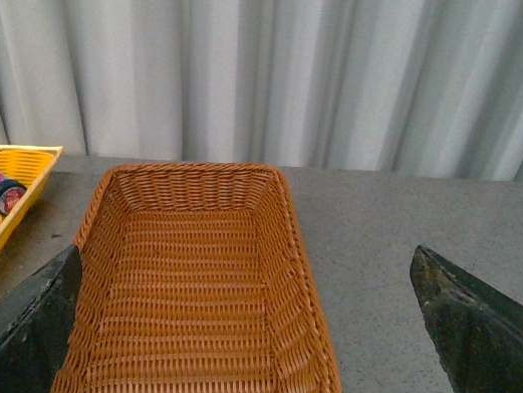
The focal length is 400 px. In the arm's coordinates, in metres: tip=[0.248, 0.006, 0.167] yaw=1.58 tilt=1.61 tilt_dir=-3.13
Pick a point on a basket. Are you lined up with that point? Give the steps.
Basket: pixel (186, 292)
Where the gripper would land if lowered vertically: below the picture
Error right in the picture ≈ -0.034 m
Error up in the picture ≈ 0.239 m
Picture right, in the arm's axes = (cos(yaw), sin(yaw)) = (cos(1.58), sin(1.58)) = (-0.009, 1.000)
Picture up, in the arm's axes = (-sin(yaw), cos(yaw)) = (-1.000, -0.009)
Move = error right * picture right + error up * picture up = -0.034 * (-0.009, 1.000) + 0.239 * (-1.000, -0.009) = (-0.239, -0.036) m
New position = tip + move = (0.248, 0.006) + (-0.239, -0.036) = (0.009, -0.030) m
Distance to move = sqrt((-0.239)^2 + (-0.036)^2) = 0.242 m
Lined up (within 0.02 m)? 0.242 >= 0.02, so no
